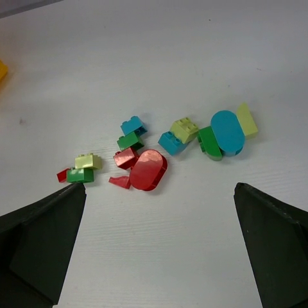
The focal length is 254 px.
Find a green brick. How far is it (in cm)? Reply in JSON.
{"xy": [80, 174], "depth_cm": 39.5}
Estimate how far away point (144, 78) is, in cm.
43.9
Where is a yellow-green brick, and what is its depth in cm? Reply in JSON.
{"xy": [184, 129], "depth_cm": 36.6}
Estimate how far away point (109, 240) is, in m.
0.39
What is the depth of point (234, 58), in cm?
40.7
